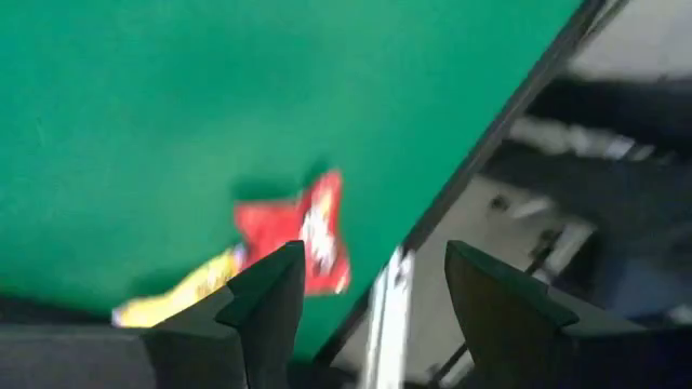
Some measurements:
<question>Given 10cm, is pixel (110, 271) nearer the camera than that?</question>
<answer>no</answer>
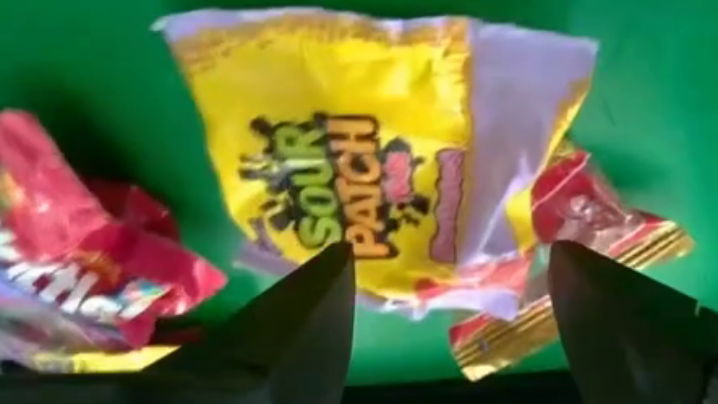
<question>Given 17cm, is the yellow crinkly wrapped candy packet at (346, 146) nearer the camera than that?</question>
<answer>yes</answer>
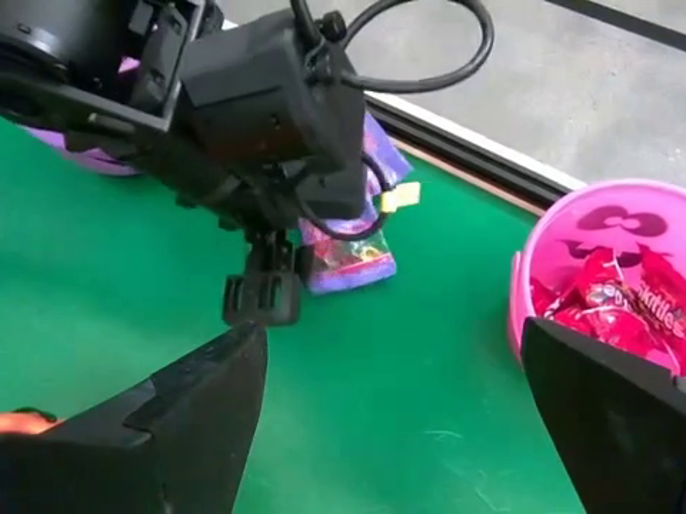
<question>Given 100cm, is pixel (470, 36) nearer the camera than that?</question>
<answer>no</answer>
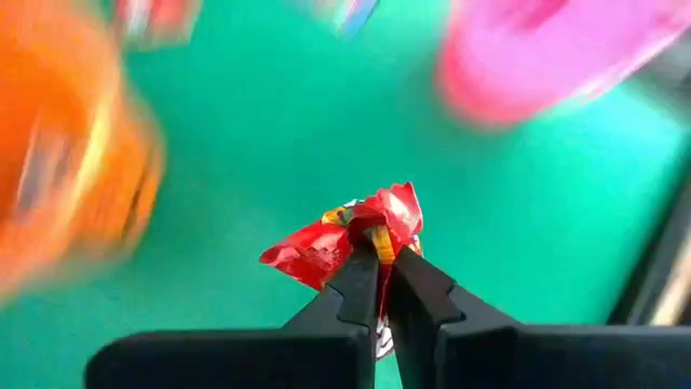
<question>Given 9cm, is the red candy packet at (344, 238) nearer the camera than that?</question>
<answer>no</answer>
